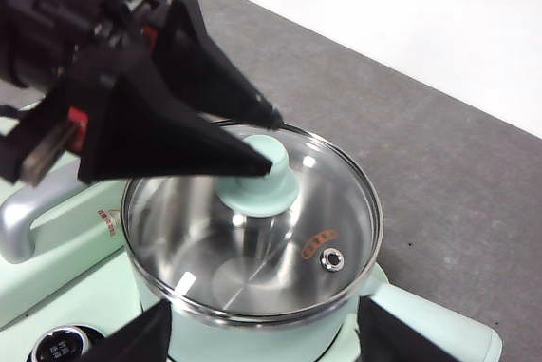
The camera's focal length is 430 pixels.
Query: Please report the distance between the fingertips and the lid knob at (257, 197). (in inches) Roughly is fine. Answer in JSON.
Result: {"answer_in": 5}
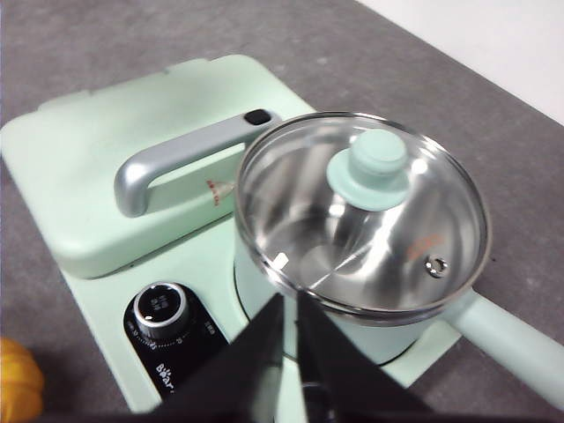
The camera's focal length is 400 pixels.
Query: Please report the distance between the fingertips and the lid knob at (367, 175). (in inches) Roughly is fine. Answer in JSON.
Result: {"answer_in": 4}
